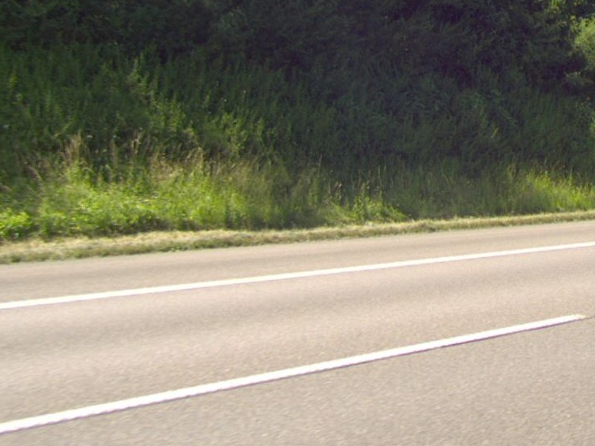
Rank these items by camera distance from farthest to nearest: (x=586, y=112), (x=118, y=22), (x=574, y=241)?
1. (x=586, y=112)
2. (x=118, y=22)
3. (x=574, y=241)

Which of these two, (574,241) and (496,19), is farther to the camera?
(496,19)

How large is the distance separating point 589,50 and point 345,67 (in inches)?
425

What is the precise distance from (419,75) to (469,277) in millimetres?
16064

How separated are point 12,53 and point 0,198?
5494 mm

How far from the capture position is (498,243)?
43.3 ft

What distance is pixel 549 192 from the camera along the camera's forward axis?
2201 centimetres

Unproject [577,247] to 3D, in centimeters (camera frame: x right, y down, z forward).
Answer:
(450, 41, 1254)

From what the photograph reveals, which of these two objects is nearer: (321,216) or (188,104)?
(321,216)

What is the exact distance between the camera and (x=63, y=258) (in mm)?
12352

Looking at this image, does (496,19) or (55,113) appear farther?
(496,19)

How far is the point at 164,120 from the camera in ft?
62.1

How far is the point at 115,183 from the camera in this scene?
1558 centimetres

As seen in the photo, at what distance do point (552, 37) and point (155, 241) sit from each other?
63.8 ft

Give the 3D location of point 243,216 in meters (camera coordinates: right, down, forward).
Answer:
(-0.98, -0.14, 16.19)

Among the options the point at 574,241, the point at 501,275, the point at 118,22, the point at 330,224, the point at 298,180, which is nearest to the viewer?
the point at 501,275

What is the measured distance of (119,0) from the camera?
68.1ft

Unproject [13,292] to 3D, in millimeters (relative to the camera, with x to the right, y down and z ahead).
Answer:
(-2956, 685, 9399)

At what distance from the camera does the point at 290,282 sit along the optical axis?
31.8ft

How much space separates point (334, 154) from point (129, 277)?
10.7m

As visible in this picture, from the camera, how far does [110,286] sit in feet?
31.5

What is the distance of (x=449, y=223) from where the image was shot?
1611 cm

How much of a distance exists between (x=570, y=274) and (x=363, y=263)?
113 inches
